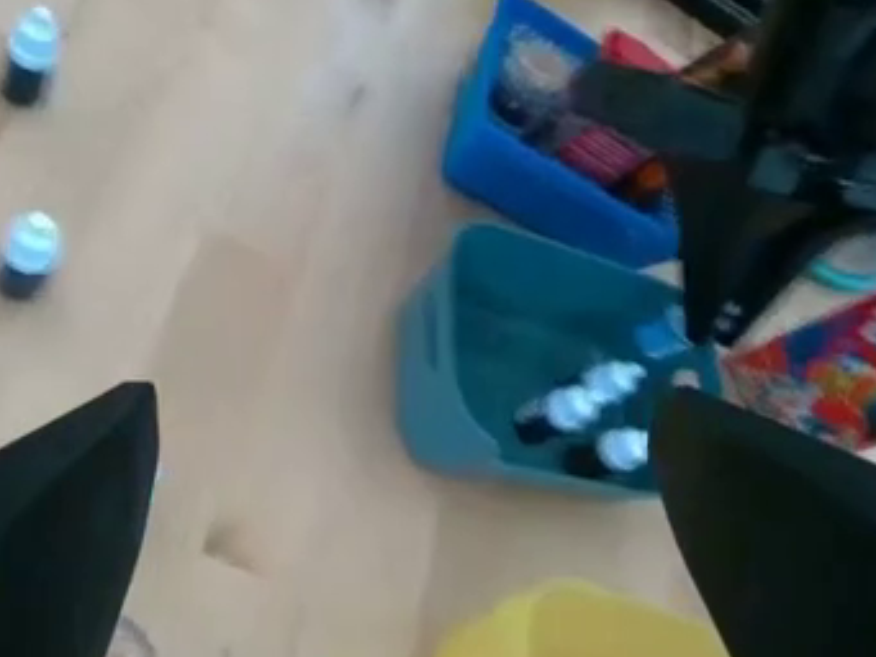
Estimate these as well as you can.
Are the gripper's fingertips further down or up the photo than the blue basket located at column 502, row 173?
down
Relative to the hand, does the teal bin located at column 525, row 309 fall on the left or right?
right
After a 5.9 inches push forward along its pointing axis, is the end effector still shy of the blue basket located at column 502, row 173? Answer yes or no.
yes
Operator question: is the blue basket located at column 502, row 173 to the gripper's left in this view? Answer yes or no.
no
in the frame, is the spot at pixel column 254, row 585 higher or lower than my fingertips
lower
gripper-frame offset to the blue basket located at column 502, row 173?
right: 2.9 inches, then down: 1.7 inches, then forward: 12.7 inches
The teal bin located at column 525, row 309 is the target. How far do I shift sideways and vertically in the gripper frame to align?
right: 3.2 inches, then down: 4.0 inches
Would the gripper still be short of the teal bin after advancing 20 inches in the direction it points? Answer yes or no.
no
